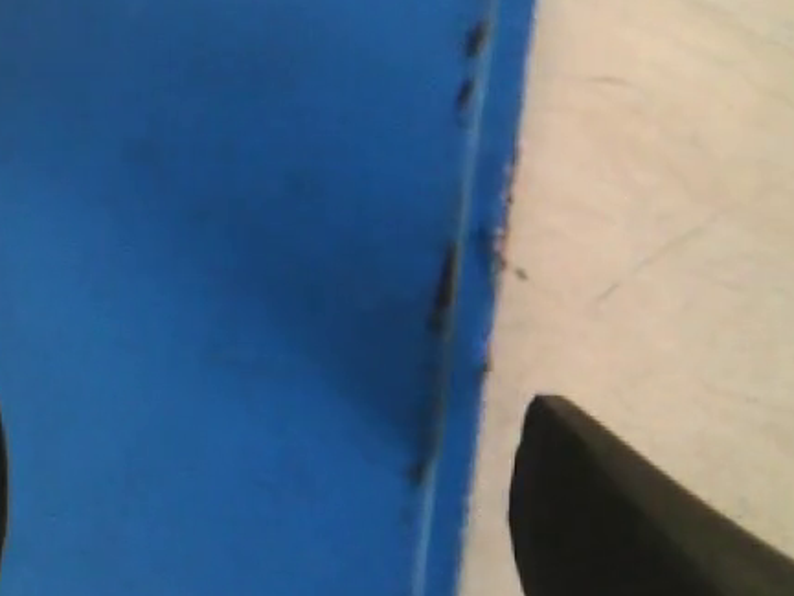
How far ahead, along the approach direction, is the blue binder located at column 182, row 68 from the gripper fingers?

7.7 cm

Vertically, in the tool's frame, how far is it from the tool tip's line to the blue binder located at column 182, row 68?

up: 3.7 cm

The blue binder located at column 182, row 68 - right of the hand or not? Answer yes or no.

no

